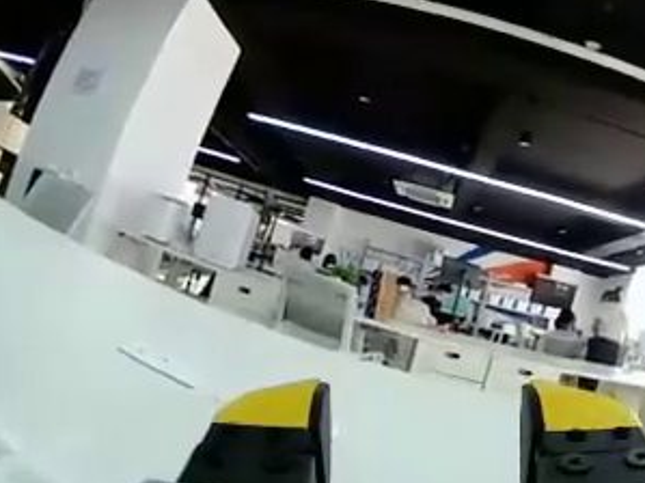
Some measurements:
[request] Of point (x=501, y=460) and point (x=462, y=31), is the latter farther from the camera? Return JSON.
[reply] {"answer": true}
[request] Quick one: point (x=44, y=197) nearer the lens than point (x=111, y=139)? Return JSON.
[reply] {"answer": true}
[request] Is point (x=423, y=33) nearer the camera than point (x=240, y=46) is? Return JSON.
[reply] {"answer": true}
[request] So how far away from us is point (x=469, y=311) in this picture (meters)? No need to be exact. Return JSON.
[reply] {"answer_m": 4.5}
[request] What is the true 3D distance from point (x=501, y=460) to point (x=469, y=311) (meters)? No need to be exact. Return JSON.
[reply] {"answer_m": 4.2}
